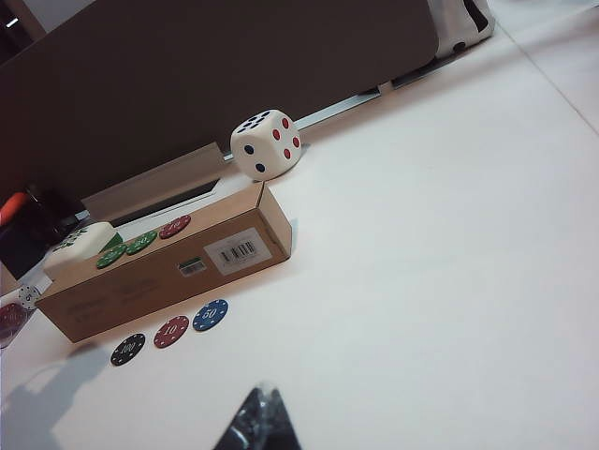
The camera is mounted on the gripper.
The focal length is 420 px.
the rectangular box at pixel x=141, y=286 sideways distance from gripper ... 17cm to the left
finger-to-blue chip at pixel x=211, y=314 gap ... 33cm
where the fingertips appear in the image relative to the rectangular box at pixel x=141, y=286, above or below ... below
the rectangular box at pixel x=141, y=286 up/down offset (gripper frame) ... 22cm down
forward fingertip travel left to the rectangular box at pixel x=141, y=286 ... 29cm
